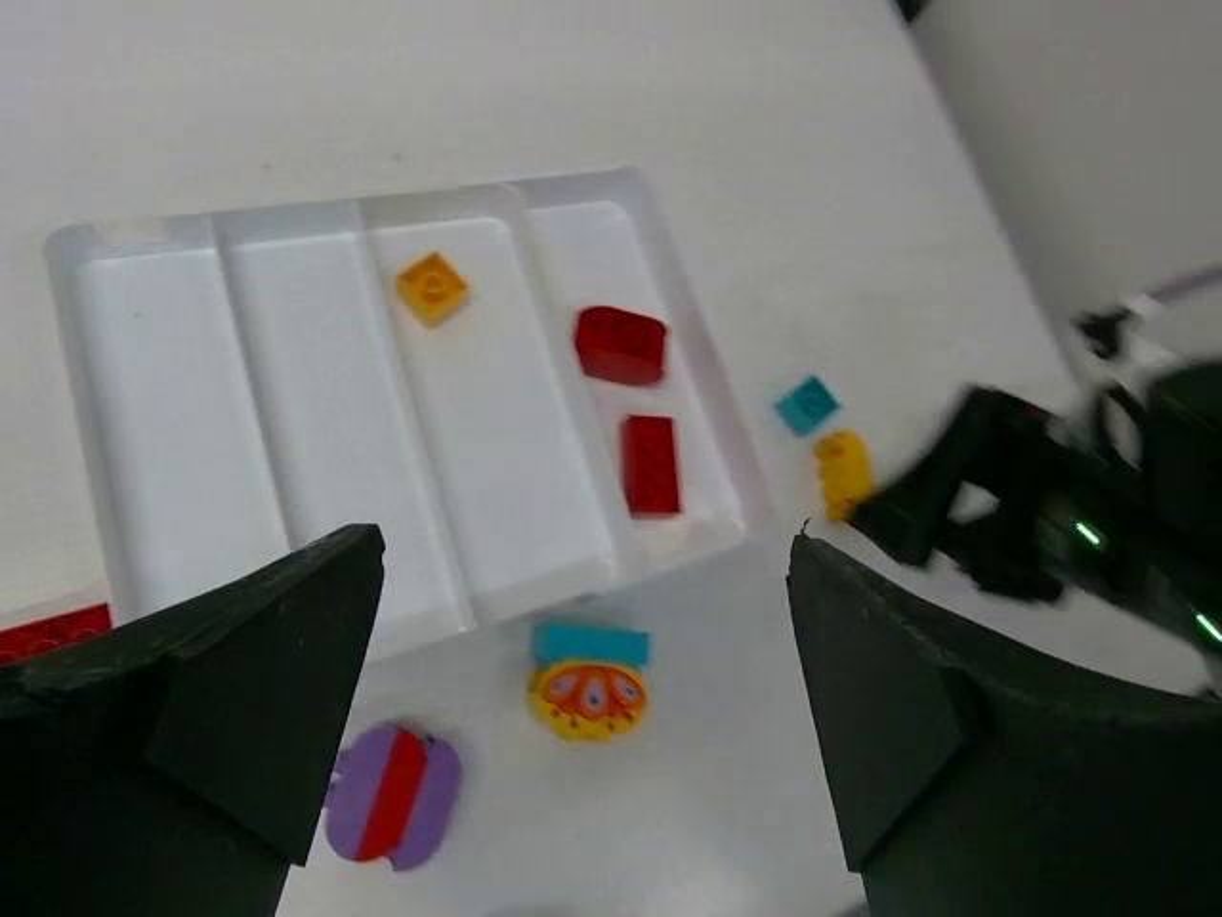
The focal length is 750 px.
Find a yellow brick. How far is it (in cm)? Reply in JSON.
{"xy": [432, 287], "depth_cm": 46.3}
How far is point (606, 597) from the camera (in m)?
0.46
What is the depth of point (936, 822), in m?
0.08
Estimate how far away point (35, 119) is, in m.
0.43
